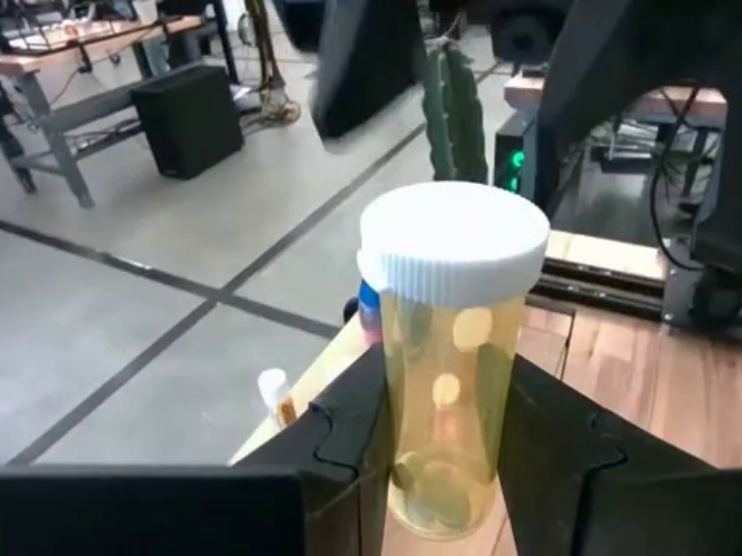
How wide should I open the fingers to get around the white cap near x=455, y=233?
2.7 cm.
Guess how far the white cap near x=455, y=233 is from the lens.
7.4 cm.
